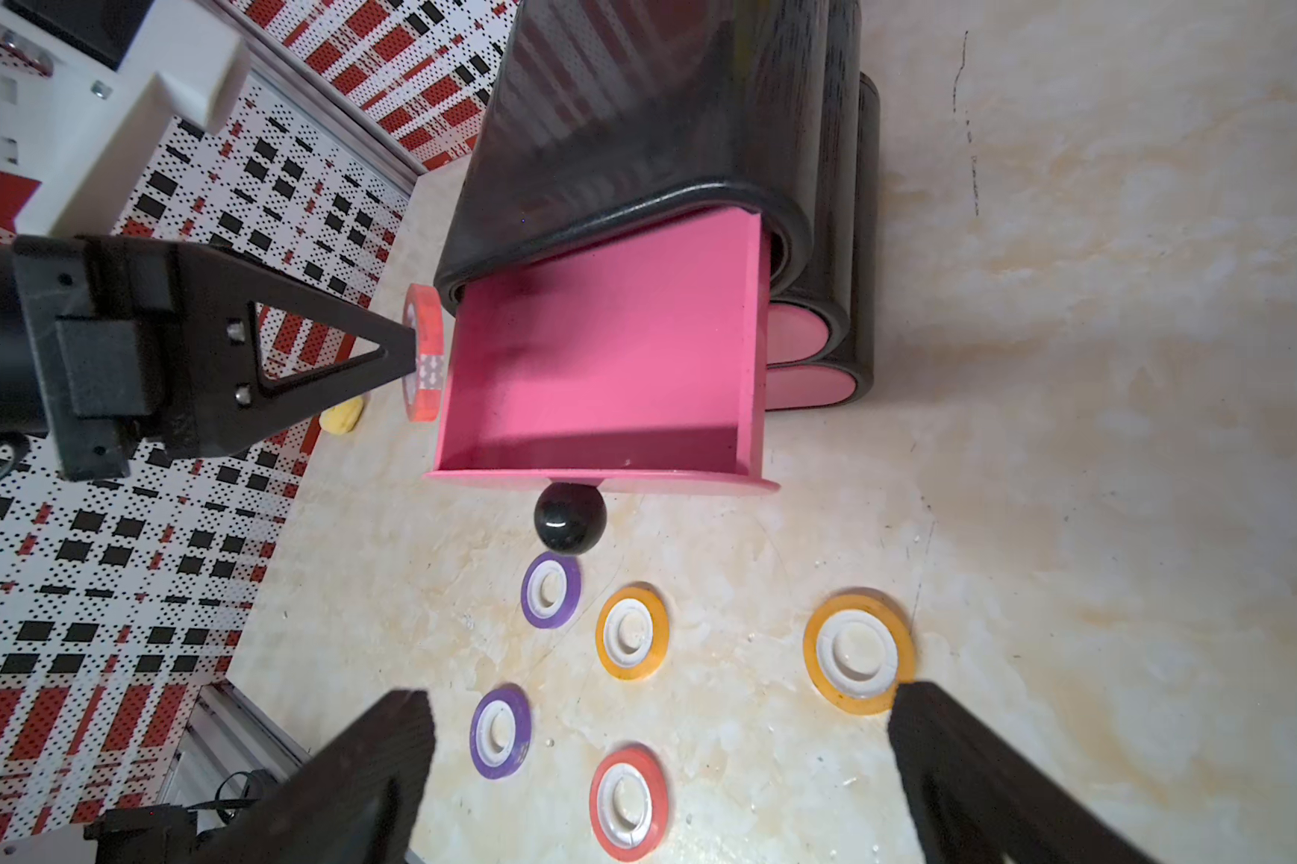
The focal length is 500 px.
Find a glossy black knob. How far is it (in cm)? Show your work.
Position in the image: (572, 505)
Endpoints: (534, 518), (606, 518)
Size in pixels = 606 - 534 = 72 px
Real size ≈ 3.0 cm
Distance = focal length * real size / size in pixels = 500 * 3.0 / 72 = 20.8 cm
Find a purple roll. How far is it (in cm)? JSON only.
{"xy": [498, 759], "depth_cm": 36.6}
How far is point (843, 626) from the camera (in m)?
0.28
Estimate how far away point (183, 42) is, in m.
0.16
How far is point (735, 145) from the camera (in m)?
0.18
